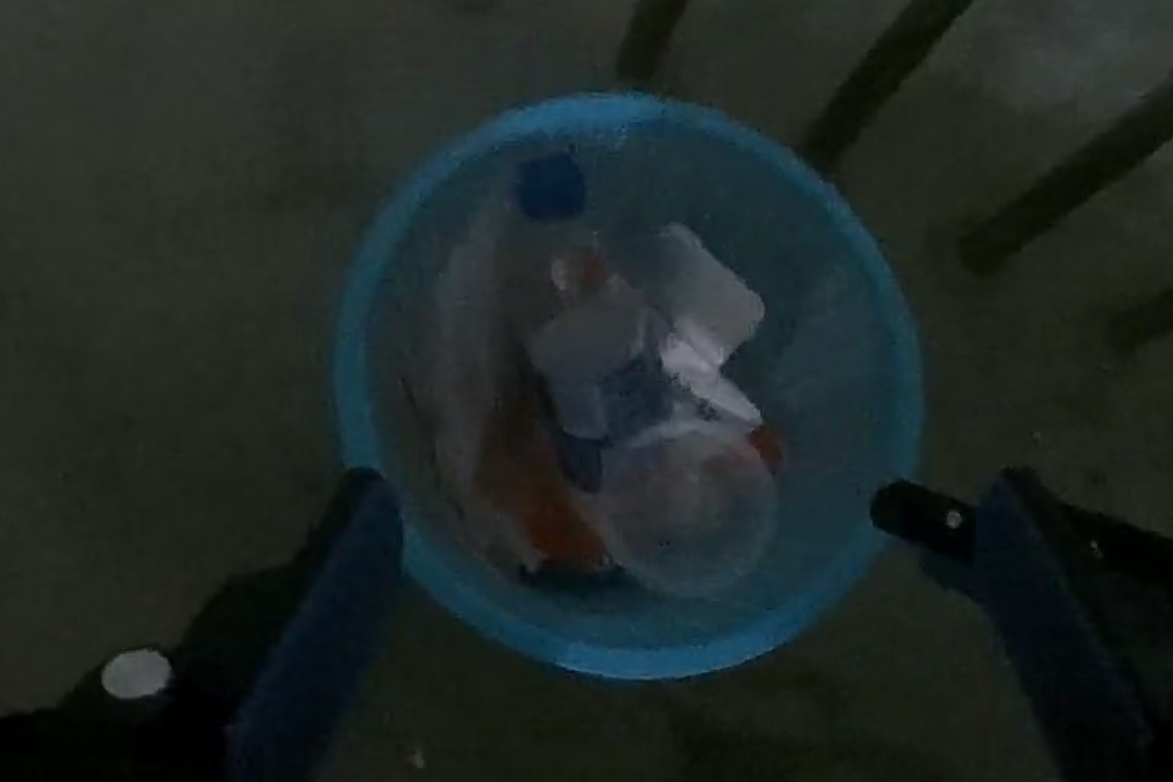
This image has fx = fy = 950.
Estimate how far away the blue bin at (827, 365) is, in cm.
39.2
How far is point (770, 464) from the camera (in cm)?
44.6
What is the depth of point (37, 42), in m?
0.545
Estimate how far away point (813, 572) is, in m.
0.389
